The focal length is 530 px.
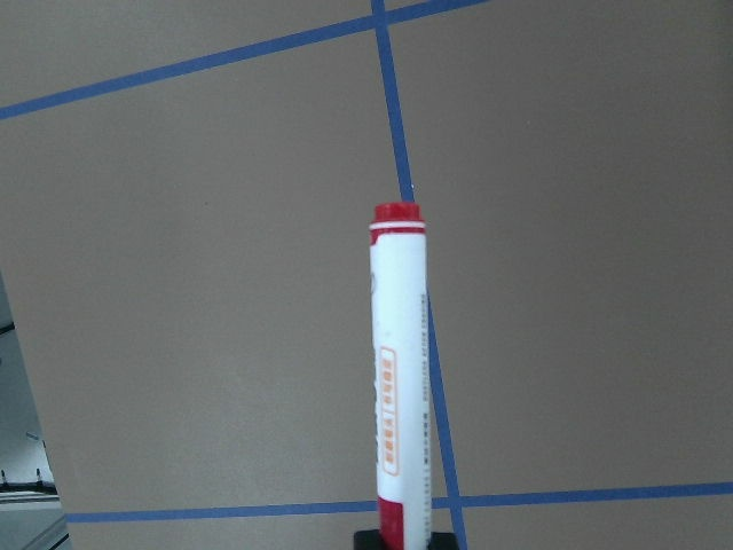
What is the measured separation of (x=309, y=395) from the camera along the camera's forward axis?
0.465 m

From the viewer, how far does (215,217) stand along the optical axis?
454 millimetres

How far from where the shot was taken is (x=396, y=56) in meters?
0.406

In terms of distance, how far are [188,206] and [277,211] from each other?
8.0 cm

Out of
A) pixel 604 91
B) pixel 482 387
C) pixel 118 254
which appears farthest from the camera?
pixel 118 254

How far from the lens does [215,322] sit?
18.48 inches

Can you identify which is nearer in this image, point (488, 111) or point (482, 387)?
point (488, 111)

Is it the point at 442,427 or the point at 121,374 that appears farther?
the point at 121,374

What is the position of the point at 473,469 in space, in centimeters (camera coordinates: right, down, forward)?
(9.0, 16.2, 44.9)

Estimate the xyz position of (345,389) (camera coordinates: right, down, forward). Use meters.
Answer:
(-0.018, 0.096, 0.458)

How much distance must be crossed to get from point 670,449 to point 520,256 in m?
0.193

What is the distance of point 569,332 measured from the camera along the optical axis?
41.7 centimetres

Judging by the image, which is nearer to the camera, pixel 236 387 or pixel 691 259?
pixel 691 259

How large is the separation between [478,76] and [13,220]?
1.413 ft

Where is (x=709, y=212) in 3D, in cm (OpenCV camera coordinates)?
(24.9, -4.7, 38.4)

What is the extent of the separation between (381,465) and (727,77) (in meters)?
0.389

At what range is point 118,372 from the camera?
1.625 ft

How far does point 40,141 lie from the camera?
18.53 inches

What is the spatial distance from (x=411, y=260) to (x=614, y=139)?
12.80 inches

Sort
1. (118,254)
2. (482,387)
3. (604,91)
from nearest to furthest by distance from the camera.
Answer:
(604,91) → (482,387) → (118,254)

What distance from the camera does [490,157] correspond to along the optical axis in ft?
1.332

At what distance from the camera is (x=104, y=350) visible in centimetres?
49.4

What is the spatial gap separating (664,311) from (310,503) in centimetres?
33.9
